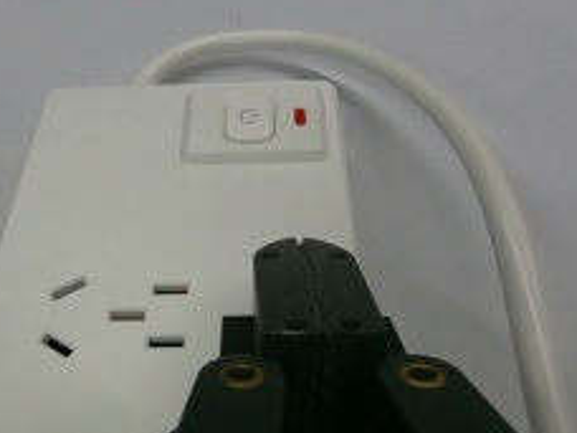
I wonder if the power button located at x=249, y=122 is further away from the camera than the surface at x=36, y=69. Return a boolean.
false
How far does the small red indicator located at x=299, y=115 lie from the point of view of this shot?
approximately 15.0 cm
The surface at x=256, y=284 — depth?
approximately 8.7 cm
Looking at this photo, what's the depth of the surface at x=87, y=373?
approximately 10.7 cm
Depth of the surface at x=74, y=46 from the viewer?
approximately 21.1 cm
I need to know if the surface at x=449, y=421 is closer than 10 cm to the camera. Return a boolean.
true
